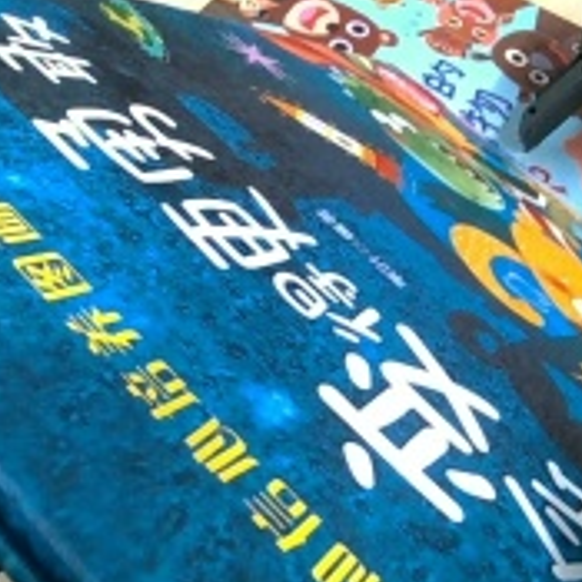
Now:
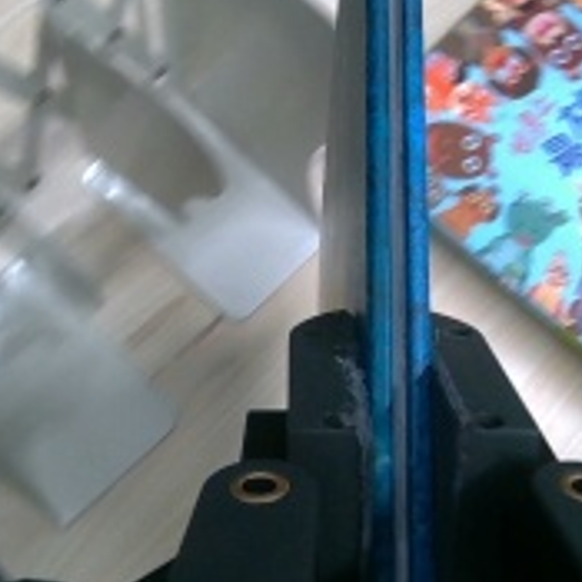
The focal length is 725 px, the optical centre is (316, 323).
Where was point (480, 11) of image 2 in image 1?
[222, 3]
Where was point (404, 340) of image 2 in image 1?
moved
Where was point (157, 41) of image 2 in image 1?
out of view
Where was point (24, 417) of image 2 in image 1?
out of view
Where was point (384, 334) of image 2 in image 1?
moved
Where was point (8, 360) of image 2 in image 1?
out of view
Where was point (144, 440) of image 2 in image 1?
out of view
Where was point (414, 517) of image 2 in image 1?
moved
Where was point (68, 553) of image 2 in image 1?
out of view
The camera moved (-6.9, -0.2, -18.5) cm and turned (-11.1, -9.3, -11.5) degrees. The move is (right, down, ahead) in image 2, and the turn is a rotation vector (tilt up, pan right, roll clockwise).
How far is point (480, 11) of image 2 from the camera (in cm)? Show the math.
Match in image 1: (222, 3)
Lens distortion: small
Without the rotation = (222, 3) rotated by (11.1, 9.3, 11.5) degrees = (424, -184)
Disparity in y = -184 - 11 = -195 px
Pixels from centre = -184 - 323 = -507 px
Depth = (focal length × move down - pixels from centre × move ahead) / disparity = (725 × (-0.2) - (-507) × (-18.5)) / (-195) = (-145 - 9379.5) / (-195) = -9524.5 / (-195) = 48.8 cm
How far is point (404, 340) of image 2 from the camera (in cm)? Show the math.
Match in image 1: it moved, so can't triangulate
Depth ≈ 8.8 cm
